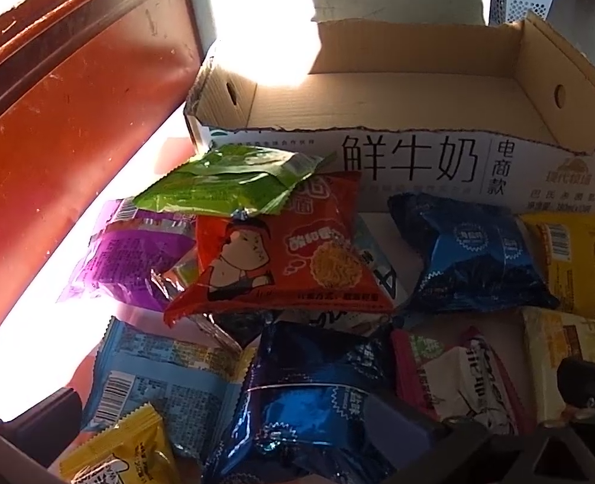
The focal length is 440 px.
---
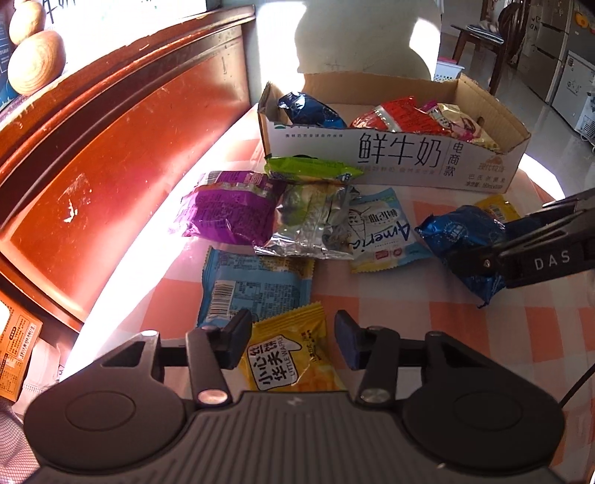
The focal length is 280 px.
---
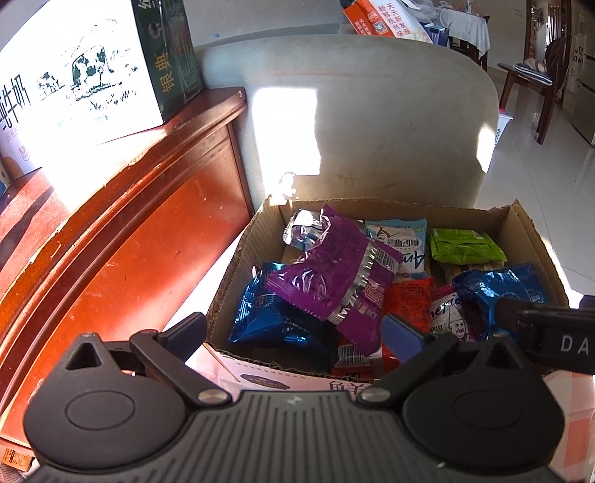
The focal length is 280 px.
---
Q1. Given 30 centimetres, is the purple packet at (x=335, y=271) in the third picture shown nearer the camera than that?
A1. Yes

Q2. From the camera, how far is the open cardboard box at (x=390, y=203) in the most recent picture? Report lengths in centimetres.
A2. 29 centimetres

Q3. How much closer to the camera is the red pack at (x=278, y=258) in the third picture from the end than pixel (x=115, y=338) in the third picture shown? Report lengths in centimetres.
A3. 4 centimetres

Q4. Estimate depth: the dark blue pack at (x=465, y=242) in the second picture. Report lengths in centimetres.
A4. 17 centimetres

